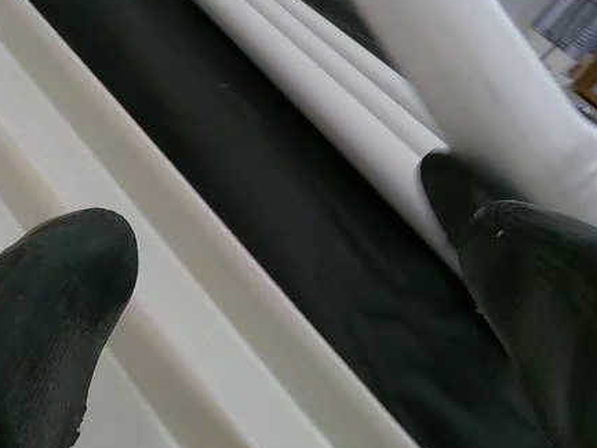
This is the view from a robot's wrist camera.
### Depth-wise, which is further back, the point at 531,287 or the point at 364,320?
For the point at 531,287 versus the point at 364,320, the deeper object is the point at 364,320.

### In this picture, how far from the camera is the point at 6,279?
Measured from the camera, the point at 6,279 is 0.07 m away.

### What's the camera's distance to the point at 284,354?
The estimated depth of the point at 284,354 from the camera is 0.21 m.

### For my depth test, please say which of the point at 153,338 and the point at 508,308 is the farther object.
Between the point at 153,338 and the point at 508,308, the greater distance from the camera belongs to the point at 153,338.

### Is the gap between the camera and the point at 44,130 smaller than 0.3 m?
yes

